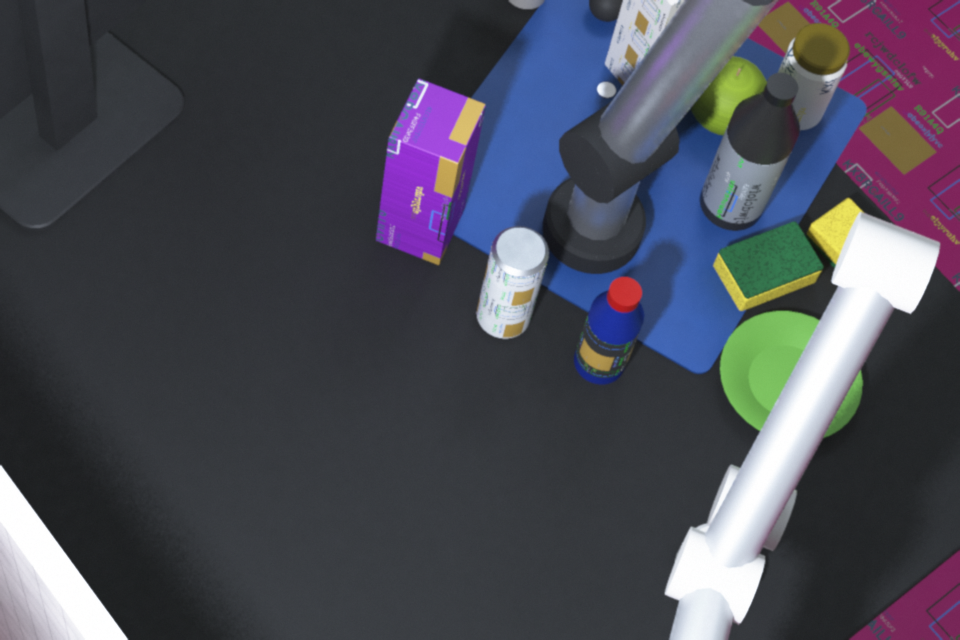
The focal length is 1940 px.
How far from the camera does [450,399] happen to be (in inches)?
72.79

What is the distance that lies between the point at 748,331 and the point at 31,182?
2.352 ft

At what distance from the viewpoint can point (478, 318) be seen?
188.3 centimetres

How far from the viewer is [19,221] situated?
6.152ft

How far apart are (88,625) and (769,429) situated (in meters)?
0.517

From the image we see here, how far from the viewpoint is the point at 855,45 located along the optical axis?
10.338ft

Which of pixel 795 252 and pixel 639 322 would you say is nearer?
pixel 639 322

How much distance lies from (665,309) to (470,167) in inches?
9.62

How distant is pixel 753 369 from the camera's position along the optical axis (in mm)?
1896

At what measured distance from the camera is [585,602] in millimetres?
1769

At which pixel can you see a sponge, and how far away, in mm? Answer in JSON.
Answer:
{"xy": [767, 265], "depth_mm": 1916}

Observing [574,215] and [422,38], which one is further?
[422,38]

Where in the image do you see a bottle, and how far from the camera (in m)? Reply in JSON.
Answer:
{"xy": [752, 155], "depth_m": 1.848}

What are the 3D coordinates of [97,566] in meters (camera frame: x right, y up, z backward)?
(-0.342, -0.220, -1.734)

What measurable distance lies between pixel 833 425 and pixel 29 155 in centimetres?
82.8

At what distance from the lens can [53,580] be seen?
1.220 meters

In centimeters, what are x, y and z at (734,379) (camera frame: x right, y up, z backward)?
(24.7, -5.8, -187.9)

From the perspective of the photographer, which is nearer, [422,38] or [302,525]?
[302,525]

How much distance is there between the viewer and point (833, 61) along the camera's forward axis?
6.354 feet
